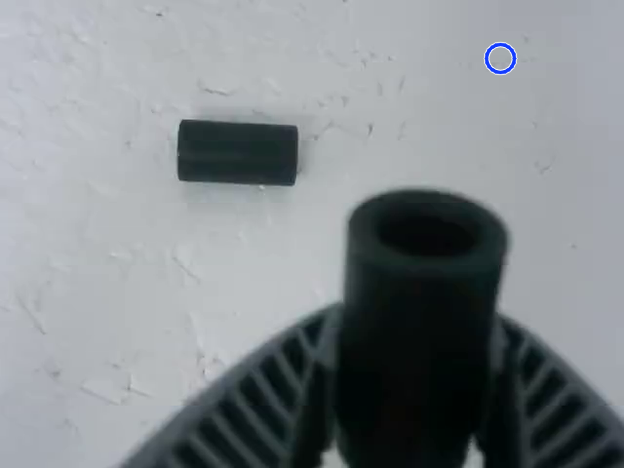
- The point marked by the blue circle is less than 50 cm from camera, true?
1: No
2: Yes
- 2
